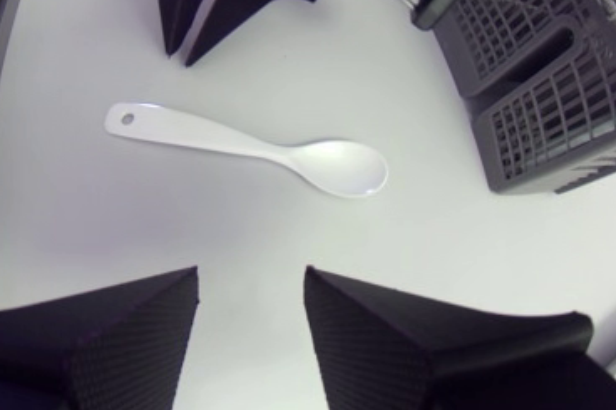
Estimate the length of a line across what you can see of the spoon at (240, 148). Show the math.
True size ≈ 13.9 cm
Edges: (104, 123), (387, 176)
Size in the image = √((387 - 104)² + (176 - 123)²) = 288 px
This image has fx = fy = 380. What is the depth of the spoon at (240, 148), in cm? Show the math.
Distance = focal length · true size / size in the image = 380 · 13.9 / 288 = 18.3 cm
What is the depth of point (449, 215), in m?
0.184
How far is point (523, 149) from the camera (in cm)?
16.5
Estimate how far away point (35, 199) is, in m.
0.151
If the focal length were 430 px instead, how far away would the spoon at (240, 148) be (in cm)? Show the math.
Distance = focal length · true size / size in the image = 430 · 13.9 / 288 = 20.8 cm
